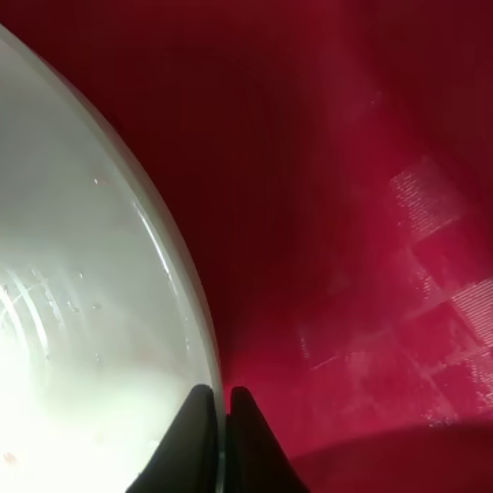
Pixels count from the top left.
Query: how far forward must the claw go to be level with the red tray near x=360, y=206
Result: 1 cm.
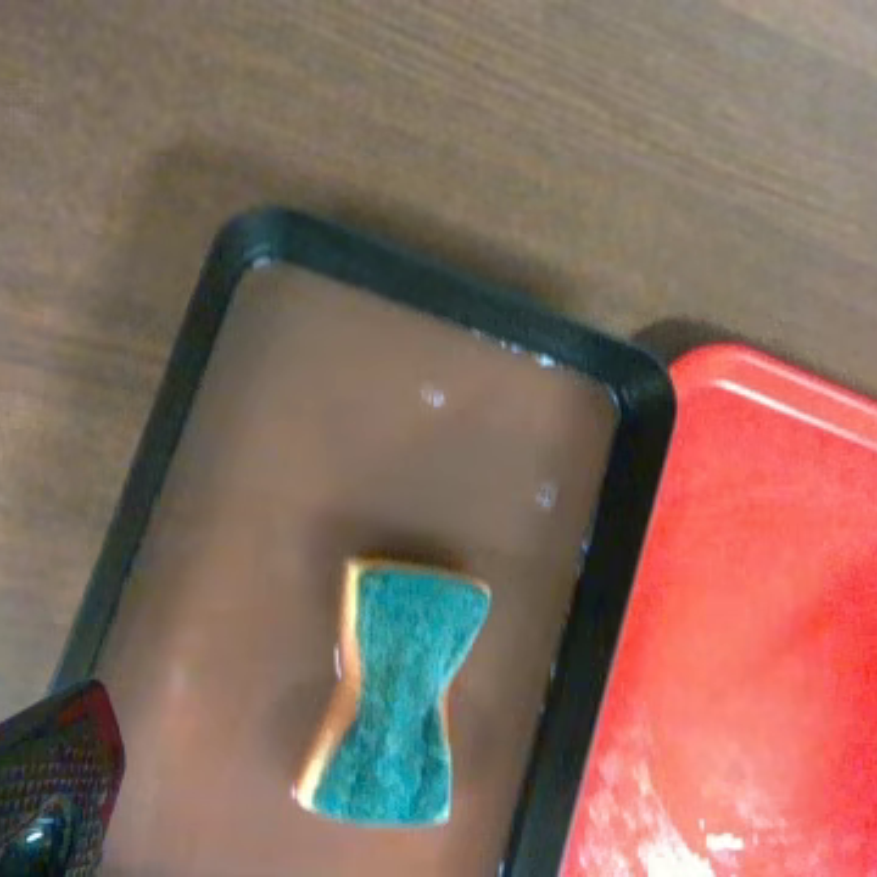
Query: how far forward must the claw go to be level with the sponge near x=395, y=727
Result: 14 cm.
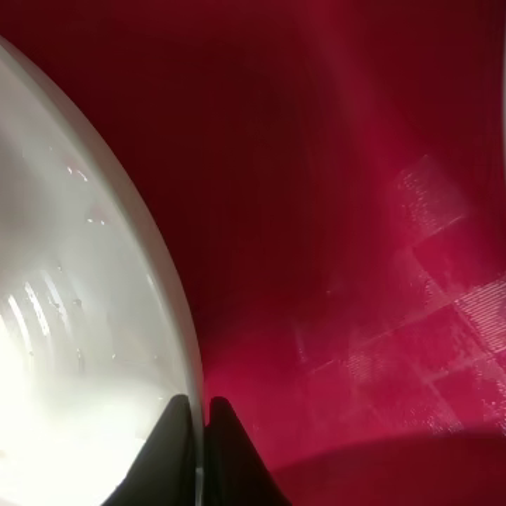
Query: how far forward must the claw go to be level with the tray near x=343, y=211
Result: 1 cm.
